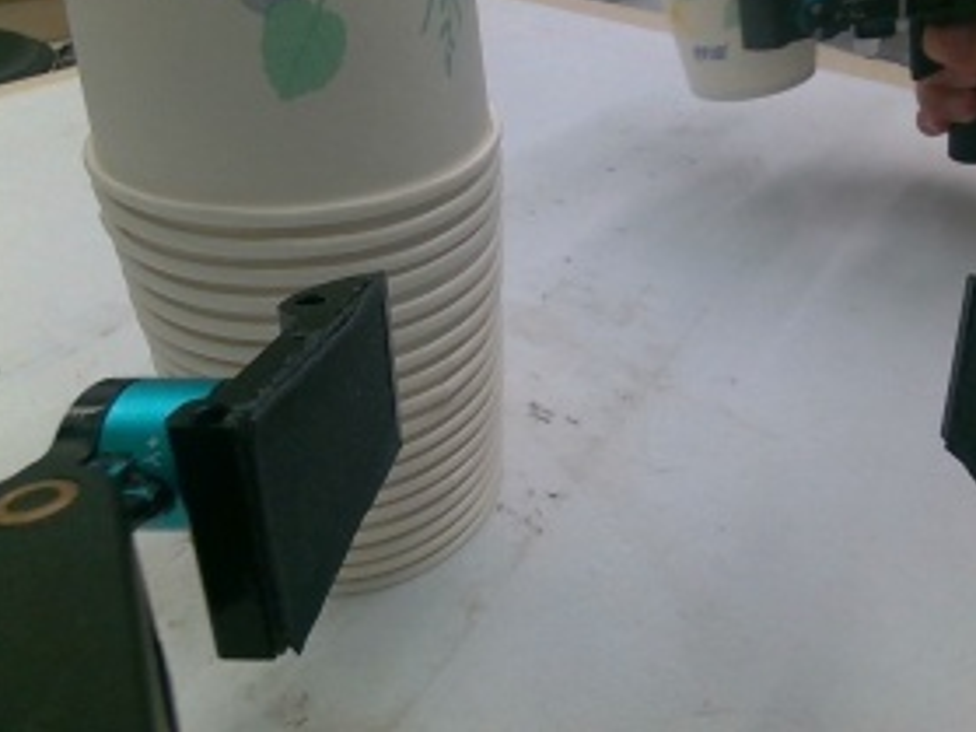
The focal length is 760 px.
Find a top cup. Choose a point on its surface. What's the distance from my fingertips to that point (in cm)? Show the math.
Where the fingertips would meet: at (670, 361), depth ~ 11.4 cm
Top cup: at (274, 5), depth ~ 10.3 cm
Ahead = object depth - fingertip depth = 10.3 - 11.4 = -1.1 cm
Right of the fingertips ~ -5.5 cm
Down from the fingertips ~ -4.9 cm
Distance = sqrt(ahead**2 + right**2 + down**2) = sqrt((-1.1)**2 + (-5.5)**2 + (-4.9)**2) = 7.4 cm
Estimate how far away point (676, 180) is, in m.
0.349
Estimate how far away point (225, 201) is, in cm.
11.5
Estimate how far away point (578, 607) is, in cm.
17.0
